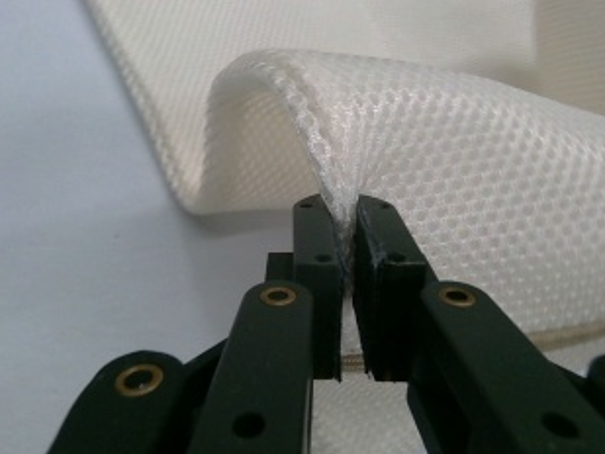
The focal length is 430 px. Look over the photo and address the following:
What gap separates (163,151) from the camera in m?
0.207

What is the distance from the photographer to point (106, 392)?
57 millimetres

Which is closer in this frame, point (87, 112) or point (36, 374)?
point (36, 374)

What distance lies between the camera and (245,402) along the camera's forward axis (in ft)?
0.177

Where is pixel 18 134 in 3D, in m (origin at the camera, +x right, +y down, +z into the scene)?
(-0.128, -0.042, 0.188)

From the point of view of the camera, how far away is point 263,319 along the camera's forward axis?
0.070 m

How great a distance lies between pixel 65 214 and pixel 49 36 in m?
0.104

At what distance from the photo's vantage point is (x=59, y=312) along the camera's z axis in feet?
0.542

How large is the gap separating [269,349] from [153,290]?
0.132 meters

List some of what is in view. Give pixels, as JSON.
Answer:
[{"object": "mesh", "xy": [429, 137]}]

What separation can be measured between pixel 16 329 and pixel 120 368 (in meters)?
0.127

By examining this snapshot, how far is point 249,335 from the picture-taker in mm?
66

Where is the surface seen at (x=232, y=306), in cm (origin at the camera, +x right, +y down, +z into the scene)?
(-3.2, 3.6, 19.1)

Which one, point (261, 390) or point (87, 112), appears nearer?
point (261, 390)

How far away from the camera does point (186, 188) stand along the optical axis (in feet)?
0.660

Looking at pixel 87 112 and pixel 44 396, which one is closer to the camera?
pixel 44 396

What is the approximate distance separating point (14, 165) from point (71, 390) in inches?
3.91

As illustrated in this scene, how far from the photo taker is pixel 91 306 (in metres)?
0.170
